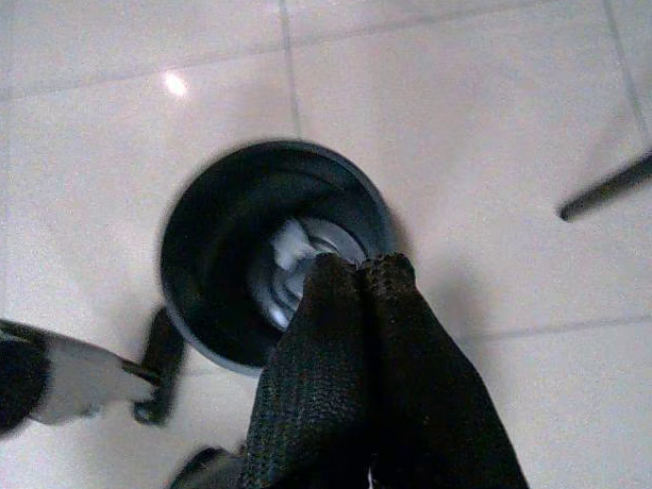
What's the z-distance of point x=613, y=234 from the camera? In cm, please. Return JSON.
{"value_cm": 63.8}
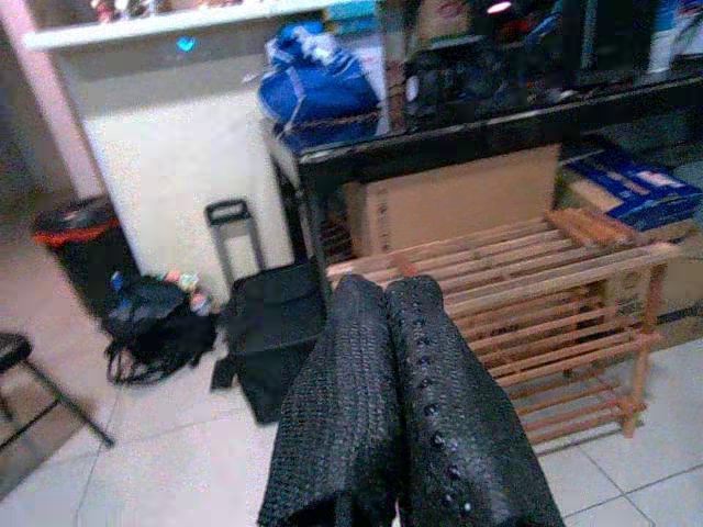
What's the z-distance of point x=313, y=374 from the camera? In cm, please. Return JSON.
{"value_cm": 6.8}
